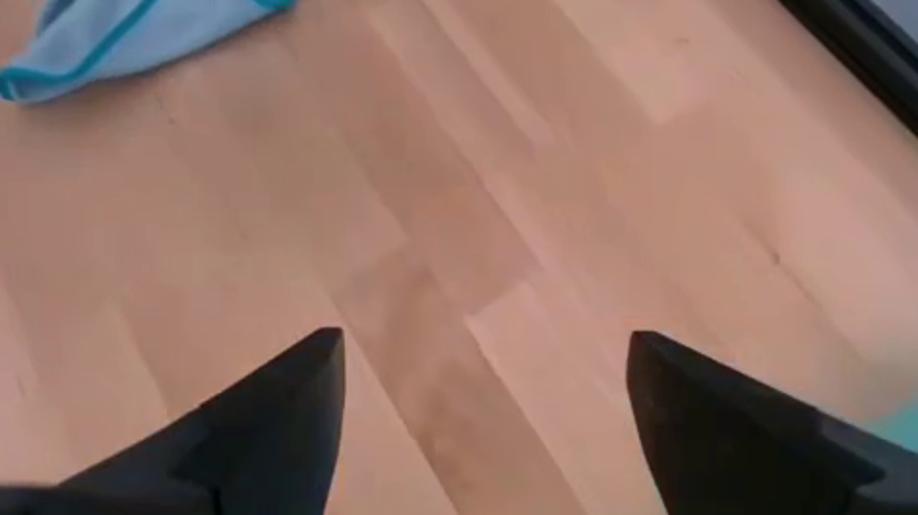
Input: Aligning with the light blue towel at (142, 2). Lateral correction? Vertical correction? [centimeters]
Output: 17.9 to the left, 6.9 up
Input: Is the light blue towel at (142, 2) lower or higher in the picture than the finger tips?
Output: higher
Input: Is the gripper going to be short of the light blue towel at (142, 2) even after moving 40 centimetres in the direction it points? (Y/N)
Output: N
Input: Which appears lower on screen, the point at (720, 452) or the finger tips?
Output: the point at (720, 452)
